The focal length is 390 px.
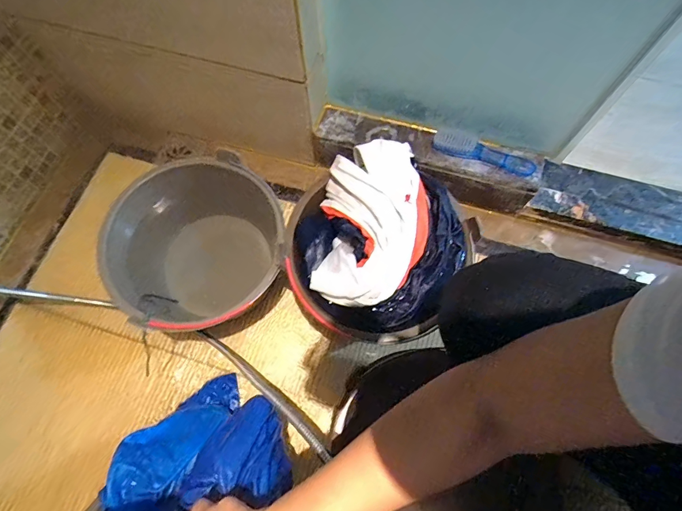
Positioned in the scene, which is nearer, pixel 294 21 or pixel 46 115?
pixel 294 21

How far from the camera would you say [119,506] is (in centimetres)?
48.8

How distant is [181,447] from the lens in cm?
55.3

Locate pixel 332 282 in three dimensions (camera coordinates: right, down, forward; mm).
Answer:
(-11, 37, 528)

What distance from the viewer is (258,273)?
2.329 feet

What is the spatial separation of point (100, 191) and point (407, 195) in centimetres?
65.7

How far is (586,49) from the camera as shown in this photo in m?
0.51

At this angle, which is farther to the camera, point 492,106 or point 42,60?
point 42,60

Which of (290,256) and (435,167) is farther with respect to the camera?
(435,167)

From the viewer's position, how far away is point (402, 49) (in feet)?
2.27

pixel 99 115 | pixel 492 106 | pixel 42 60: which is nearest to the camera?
pixel 492 106

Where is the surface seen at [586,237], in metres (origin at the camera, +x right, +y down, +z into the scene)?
(0.478, -0.034, 0.761)

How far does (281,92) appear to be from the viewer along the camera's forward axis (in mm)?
664

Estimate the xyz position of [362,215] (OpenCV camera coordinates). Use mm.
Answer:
(29, -55, 534)

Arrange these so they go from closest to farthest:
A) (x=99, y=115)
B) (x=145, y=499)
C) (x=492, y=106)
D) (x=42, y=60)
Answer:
(x=145, y=499) → (x=492, y=106) → (x=42, y=60) → (x=99, y=115)

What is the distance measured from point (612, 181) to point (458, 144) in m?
0.33

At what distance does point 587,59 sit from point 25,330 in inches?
40.54

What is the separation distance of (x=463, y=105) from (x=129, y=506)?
0.81 m

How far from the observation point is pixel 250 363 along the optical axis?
706mm

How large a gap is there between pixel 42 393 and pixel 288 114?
2.167 ft

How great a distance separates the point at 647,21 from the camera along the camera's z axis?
0.49m

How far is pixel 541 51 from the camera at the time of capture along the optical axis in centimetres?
49.6

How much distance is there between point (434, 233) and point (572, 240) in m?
0.40
